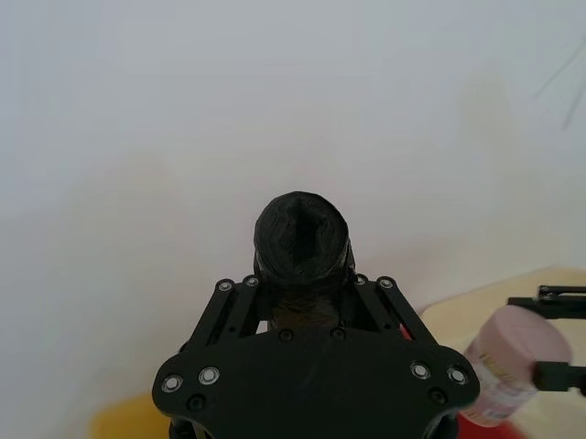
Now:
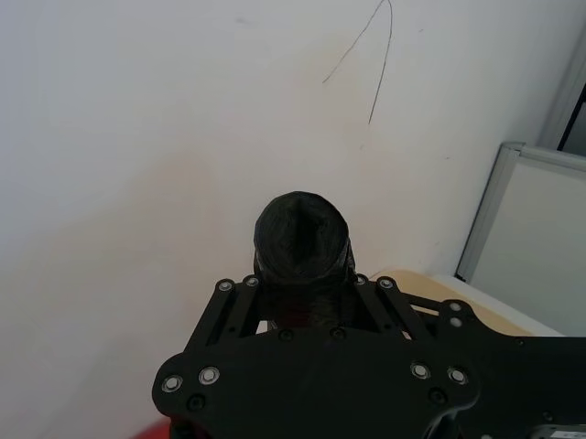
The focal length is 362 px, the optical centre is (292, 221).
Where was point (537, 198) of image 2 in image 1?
out of view
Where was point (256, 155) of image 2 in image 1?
[474, 151]
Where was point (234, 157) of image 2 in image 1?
[461, 151]
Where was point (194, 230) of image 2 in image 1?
[430, 196]
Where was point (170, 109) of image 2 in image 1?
[436, 118]
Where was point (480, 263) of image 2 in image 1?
out of view
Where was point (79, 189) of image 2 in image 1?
[387, 160]
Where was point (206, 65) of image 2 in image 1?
[459, 93]
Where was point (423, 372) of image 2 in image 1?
on the gripper
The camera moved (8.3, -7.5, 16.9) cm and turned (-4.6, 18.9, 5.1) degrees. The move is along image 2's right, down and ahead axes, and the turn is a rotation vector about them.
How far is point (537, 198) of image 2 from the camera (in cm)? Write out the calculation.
Match in image 1: out of view, so can't triangulate
Depth by eye ≈ 65.0 cm
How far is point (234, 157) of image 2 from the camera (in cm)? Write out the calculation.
Match in image 1: (461, 151)
Lens distortion: small
Without the rotation = (461, 151) rotated by (4.6, -18.9, -5.1) degrees = (325, 119)
Shift in x = 325 - 234 = 91 px
Pixels from centre = 325 - 292 = 33 px
Depth = (focal length · move right - pixels from centre · move ahead) / shift = (362 · 8.3 - 33 · 16.9) / 91 = (3004.6 - 557.7) / 91 = 2446.9 / 91 = 26.9 cm
